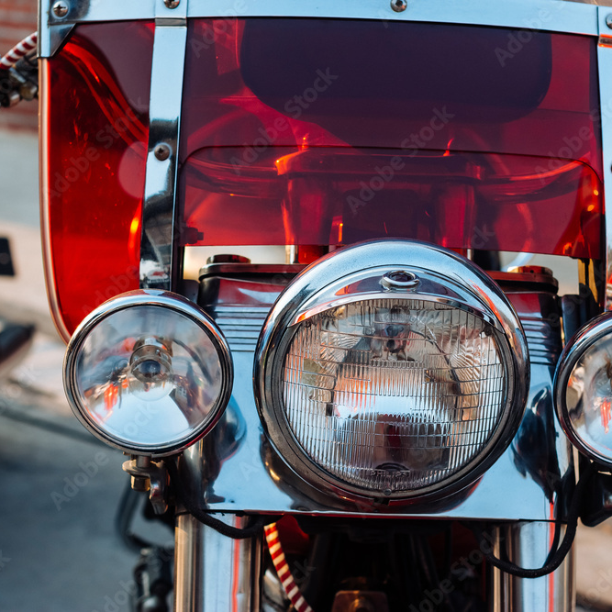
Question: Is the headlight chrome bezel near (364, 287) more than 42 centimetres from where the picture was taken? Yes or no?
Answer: yes

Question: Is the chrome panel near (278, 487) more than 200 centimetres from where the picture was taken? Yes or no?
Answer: no

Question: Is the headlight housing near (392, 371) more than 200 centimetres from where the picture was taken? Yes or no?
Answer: no

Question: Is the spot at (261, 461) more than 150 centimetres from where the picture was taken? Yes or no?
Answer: no

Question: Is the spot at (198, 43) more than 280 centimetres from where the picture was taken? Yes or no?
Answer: no

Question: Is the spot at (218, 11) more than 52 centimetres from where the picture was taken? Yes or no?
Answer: yes

